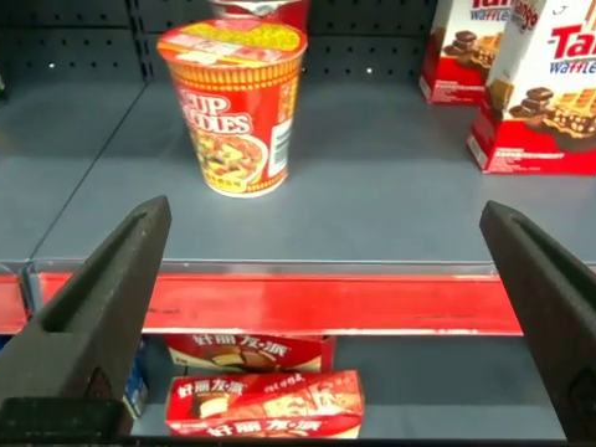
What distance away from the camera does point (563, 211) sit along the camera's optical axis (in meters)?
0.299

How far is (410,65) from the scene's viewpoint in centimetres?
47.2

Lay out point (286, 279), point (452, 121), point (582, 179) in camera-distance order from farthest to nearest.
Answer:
point (452, 121) > point (582, 179) > point (286, 279)

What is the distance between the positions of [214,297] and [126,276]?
0.546ft

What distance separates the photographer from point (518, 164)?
32.6 cm

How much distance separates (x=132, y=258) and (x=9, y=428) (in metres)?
0.045

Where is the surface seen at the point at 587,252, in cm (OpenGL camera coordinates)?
(19.2, -1.9, -26.7)

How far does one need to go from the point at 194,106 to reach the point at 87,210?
11.8 centimetres

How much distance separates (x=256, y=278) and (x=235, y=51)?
0.143 metres

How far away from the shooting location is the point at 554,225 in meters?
0.287

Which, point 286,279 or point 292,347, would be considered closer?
point 286,279

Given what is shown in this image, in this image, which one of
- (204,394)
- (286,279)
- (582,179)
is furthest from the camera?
(204,394)

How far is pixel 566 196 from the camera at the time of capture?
12.28 inches

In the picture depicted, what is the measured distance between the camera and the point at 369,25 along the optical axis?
45.2cm

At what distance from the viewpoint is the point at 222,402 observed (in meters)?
0.499

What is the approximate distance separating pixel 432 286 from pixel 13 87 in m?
0.506

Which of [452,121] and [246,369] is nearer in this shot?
[452,121]

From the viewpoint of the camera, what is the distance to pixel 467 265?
10.20 inches

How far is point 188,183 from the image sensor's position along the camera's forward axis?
0.329 meters

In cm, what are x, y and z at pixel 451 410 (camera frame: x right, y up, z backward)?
(23.1, -28.2, -60.9)

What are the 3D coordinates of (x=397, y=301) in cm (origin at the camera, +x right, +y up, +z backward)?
(6.3, -4.9, -25.6)

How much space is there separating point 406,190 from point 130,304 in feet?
0.851
